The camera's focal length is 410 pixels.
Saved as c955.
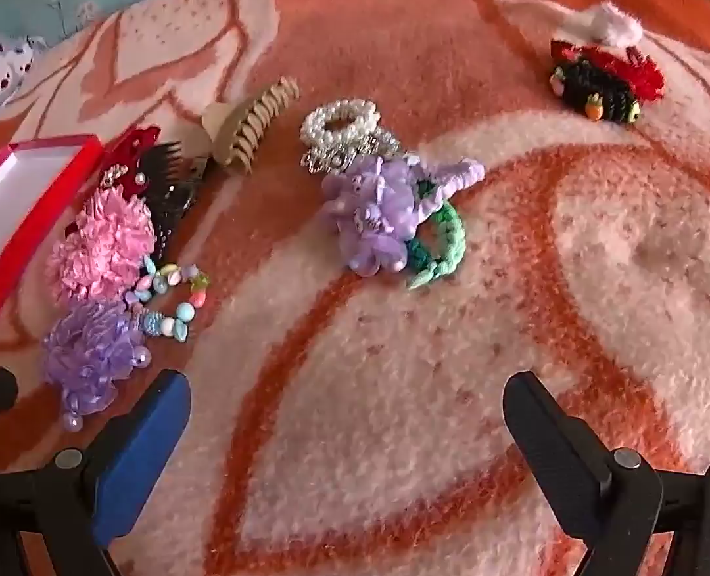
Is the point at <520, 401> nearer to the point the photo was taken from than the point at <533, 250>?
yep
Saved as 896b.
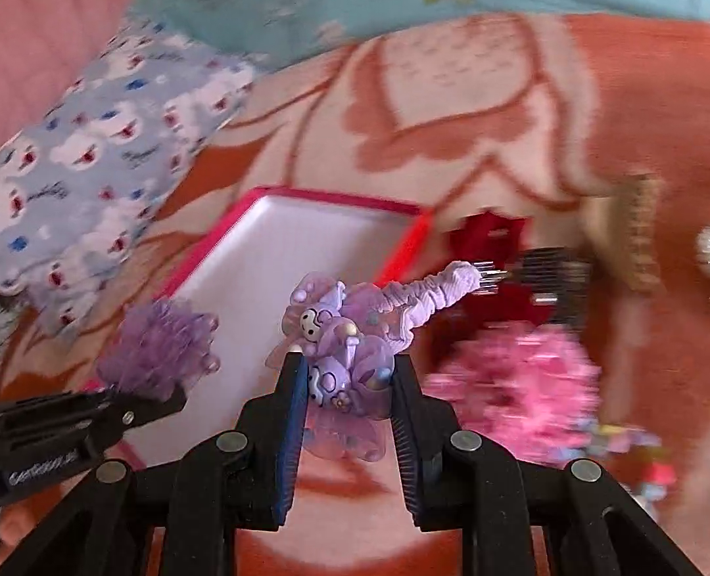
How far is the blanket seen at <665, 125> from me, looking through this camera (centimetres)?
27.1 cm
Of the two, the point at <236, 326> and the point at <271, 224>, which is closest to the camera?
the point at <236, 326>
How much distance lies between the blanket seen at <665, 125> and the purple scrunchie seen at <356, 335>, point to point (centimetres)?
35.9 cm
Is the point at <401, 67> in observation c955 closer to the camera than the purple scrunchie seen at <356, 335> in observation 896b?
nope
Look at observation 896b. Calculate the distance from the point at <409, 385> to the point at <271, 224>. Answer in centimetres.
34.1 cm
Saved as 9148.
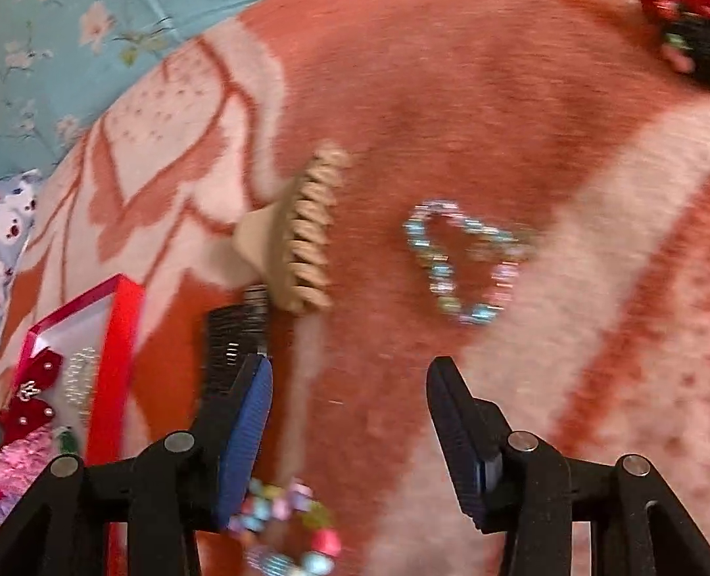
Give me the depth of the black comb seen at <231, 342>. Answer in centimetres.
23.2 cm
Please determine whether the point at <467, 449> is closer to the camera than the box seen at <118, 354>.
yep
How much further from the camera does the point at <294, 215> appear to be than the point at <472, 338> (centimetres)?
8.1 cm
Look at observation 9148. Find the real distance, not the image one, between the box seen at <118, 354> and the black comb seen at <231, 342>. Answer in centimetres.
11.0 cm
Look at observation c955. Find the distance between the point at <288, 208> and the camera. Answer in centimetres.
23.8 cm
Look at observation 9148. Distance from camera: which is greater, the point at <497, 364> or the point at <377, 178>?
the point at <377, 178>
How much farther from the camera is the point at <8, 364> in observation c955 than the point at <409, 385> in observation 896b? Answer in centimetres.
10.5 cm
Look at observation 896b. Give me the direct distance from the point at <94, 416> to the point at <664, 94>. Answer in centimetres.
51.2 cm
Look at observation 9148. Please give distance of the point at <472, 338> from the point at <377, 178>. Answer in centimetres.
12.3 cm
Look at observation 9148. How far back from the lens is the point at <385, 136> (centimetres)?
25.0 cm
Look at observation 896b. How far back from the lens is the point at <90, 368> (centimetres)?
39.1 cm
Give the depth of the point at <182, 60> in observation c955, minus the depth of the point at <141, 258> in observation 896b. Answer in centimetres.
-8.0 cm
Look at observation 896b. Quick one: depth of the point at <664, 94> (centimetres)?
28.4 cm
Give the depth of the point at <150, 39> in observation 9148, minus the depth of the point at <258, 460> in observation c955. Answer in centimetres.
24.2 cm
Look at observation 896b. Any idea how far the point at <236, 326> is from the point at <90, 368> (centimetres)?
21.7 cm
